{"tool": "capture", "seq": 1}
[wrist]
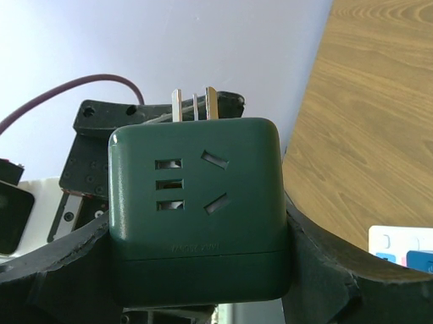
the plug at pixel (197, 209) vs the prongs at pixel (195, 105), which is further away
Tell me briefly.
The prongs is the more distant one.

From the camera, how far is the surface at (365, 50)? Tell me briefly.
53.8 cm or so.

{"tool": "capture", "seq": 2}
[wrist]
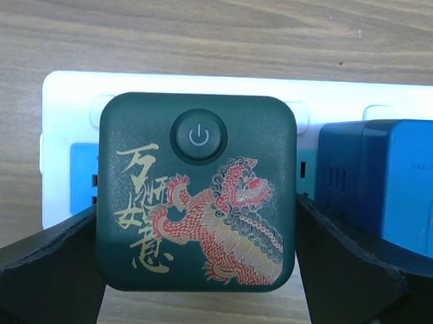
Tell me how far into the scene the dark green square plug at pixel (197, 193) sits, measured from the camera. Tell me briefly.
Its depth is about 9.3 cm.

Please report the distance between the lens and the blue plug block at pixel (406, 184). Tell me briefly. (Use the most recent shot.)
Somewhere near 9.7 cm.

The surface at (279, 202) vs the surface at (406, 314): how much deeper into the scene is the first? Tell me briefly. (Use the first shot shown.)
The surface at (279, 202) is farther by 5.2 cm.

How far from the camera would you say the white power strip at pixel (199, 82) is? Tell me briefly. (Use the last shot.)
16.9 cm, roughly.

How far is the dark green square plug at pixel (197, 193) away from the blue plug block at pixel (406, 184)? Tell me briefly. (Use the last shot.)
About 6.1 cm, straight-line.

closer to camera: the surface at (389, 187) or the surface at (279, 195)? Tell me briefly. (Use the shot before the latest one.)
The surface at (279, 195) sits closer.

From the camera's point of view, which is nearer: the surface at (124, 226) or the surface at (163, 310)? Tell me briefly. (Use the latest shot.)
Going with the surface at (124, 226).

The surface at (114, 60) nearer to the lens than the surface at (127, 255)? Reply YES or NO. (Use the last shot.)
NO.

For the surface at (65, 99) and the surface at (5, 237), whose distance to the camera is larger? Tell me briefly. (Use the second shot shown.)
That's the surface at (5, 237).

